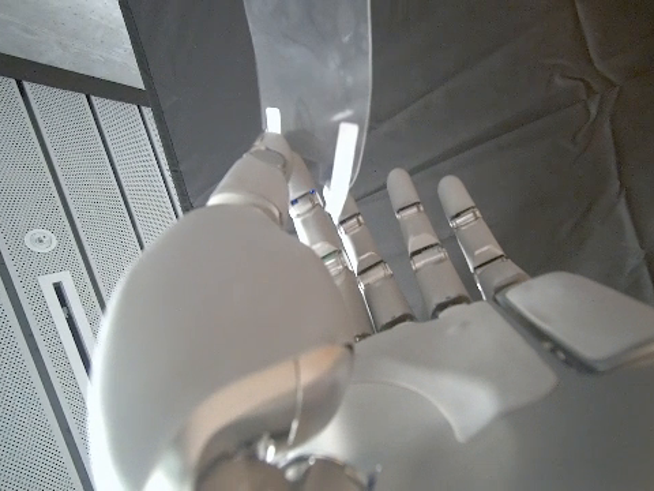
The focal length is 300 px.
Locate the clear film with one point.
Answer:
[315,82]

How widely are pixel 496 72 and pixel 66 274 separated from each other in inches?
52.30

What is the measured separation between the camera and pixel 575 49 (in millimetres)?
358

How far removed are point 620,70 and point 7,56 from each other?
1.689 metres

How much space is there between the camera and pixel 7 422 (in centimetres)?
90.7

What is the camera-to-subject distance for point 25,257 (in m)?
1.037

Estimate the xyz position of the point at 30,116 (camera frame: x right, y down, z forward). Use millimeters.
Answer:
(-995, -400, 1162)

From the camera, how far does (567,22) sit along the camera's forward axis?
1.171 feet

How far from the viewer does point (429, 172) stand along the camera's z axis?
1.488 feet

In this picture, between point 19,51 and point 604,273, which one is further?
point 19,51

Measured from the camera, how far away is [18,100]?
114.9 cm

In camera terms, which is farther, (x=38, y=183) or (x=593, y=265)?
(x=38, y=183)

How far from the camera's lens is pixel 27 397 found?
37.33 inches

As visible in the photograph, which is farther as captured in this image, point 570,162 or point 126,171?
point 126,171

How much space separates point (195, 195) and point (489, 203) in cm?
61.5

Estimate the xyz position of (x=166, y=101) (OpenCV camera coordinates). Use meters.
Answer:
(-0.360, -0.301, 0.747)

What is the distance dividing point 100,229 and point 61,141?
315 mm

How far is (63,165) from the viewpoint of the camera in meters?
1.195
